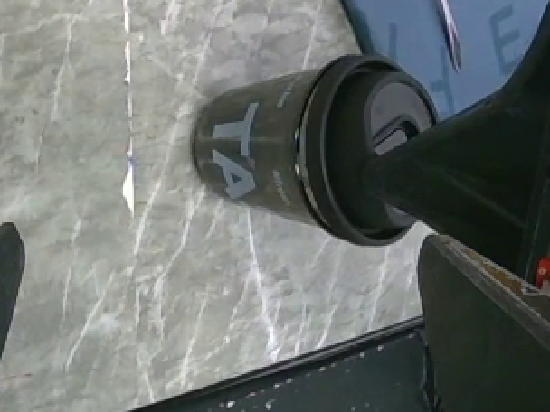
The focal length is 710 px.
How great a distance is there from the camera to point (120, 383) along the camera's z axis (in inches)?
14.39

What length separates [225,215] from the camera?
407 mm

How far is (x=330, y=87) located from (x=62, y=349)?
17.7 centimetres

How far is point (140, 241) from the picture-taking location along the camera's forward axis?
0.367 meters

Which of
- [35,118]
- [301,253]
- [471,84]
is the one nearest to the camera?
[35,118]

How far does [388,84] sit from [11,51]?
170mm

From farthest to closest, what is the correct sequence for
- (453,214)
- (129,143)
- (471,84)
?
(471,84), (129,143), (453,214)

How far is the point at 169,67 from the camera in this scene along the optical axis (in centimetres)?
37.2

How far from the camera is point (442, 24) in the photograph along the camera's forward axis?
0.540 m

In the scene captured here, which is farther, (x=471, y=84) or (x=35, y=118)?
(x=471, y=84)

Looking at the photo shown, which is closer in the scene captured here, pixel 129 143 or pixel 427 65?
pixel 129 143

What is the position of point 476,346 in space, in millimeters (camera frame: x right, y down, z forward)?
(32, 22, 114)

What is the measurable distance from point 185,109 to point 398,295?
0.780 ft

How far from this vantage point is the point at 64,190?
13.15 inches

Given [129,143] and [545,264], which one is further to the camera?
[129,143]

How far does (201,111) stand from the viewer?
1.278 feet

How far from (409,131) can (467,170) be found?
0.081m

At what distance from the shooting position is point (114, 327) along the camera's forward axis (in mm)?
360

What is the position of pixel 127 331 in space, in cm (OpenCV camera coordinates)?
(-7.6, 6.4, 36.6)

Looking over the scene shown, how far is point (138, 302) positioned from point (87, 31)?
140 mm

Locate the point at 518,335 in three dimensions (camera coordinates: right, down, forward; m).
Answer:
(0.032, 0.017, 0.097)

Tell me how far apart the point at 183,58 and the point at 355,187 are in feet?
0.435

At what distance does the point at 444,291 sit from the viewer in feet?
0.434
